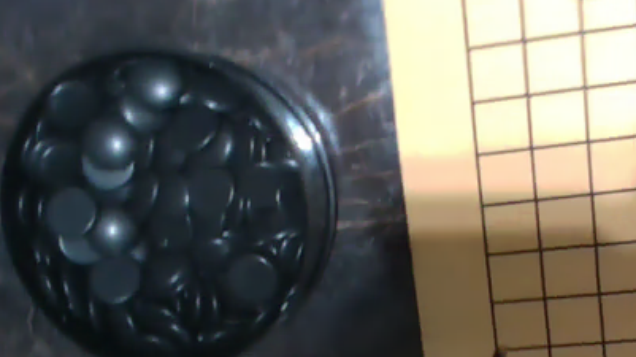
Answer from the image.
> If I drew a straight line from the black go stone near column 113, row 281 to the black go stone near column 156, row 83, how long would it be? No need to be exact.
8 centimetres
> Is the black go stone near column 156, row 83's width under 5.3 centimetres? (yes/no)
yes
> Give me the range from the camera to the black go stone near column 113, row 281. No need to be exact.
30 centimetres
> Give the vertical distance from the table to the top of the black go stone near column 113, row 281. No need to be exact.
5 centimetres
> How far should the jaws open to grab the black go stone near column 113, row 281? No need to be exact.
2 centimetres
